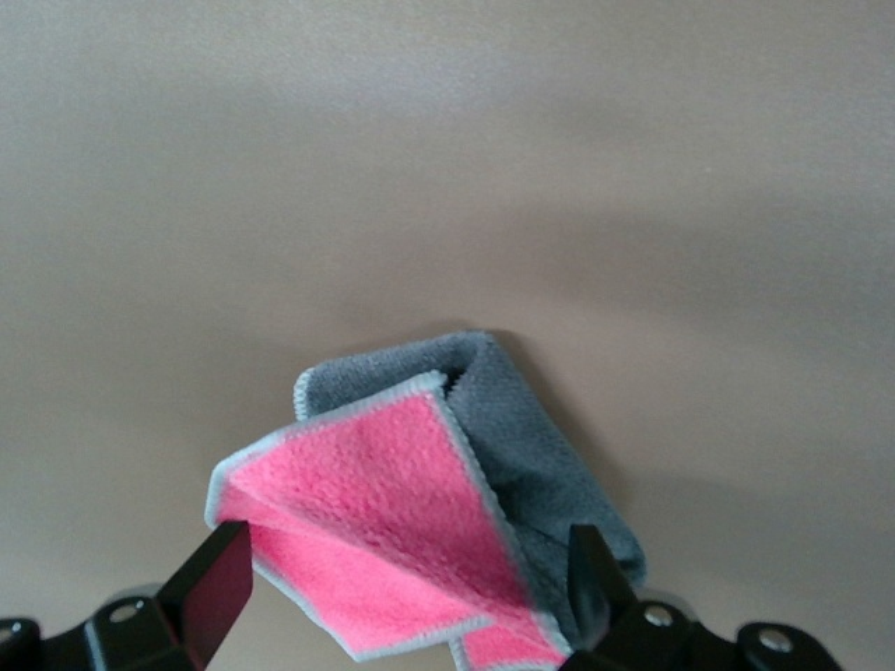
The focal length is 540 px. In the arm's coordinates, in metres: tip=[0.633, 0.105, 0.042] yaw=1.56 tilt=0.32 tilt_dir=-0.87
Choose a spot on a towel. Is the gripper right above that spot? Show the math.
Towel: pixel (411, 510)
Going straight down, the gripper lands at: (415, 534)
Error right in the picture ≈ -0.001 m
Error up in the picture ≈ 0.010 m
Picture right, in the arm's axes = (cos(yaw), sin(yaw)) = (cos(1.56), sin(1.56)) = (0.011, 1.000)
Picture up, in the arm's axes = (-sin(yaw), cos(yaw)) = (-1.000, 0.011)
Move = error right × picture right + error up × picture up = -0.001 × (0.011, 1.000) + 0.010 × (-1.000, 0.011) = (-0.010, -0.001) m
New position = tip + move = (0.633, 0.105) + (-0.010, -0.001) = (0.623, 0.104) m
Distance to move = √((-0.010)² + (-0.001)²) = 0.010 m
Lined up (within 0.02 m)? 0.010 < 0.02, so yes
